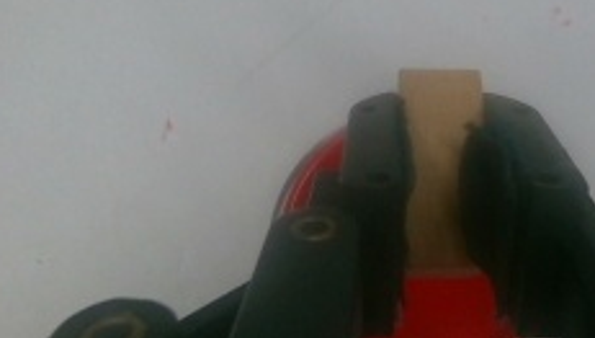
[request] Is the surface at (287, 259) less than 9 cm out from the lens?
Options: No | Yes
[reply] Yes
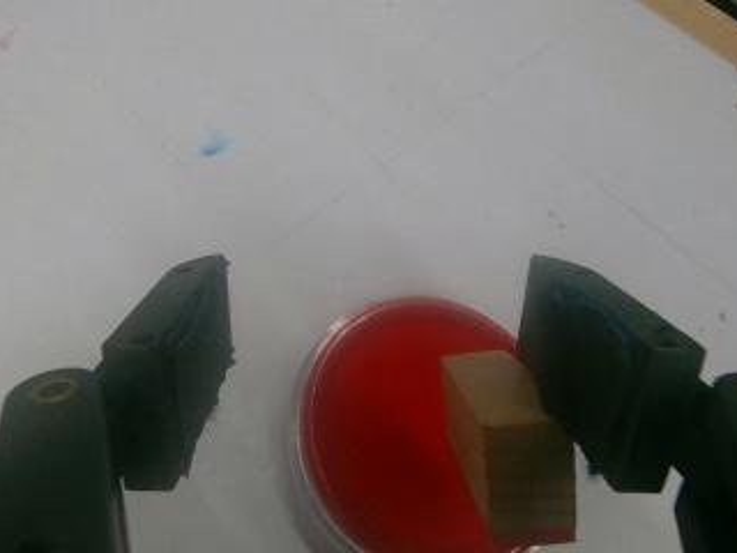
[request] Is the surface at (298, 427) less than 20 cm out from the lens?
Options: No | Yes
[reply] Yes
